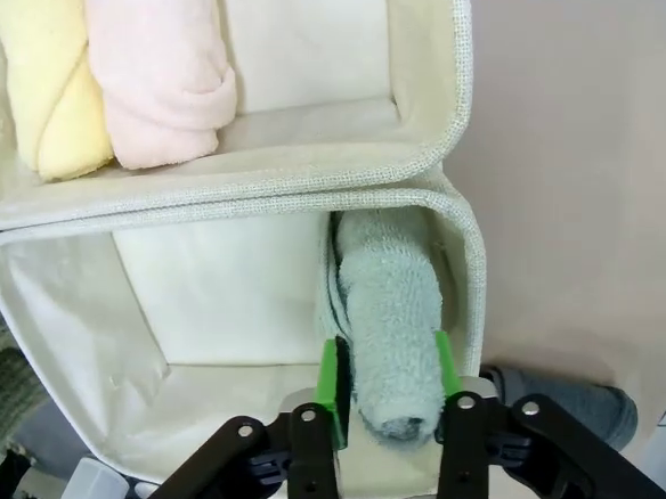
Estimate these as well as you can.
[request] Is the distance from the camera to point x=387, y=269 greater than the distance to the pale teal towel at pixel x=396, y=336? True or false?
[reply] True.
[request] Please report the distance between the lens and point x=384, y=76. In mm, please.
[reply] Depth: 246 millimetres.
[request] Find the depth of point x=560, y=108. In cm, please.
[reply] It's about 24.7 centimetres away.
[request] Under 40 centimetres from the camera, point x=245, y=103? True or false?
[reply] True.
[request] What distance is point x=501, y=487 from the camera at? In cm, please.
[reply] Somewhere near 46.7 centimetres.
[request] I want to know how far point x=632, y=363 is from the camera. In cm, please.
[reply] Estimated at 34.9 centimetres.
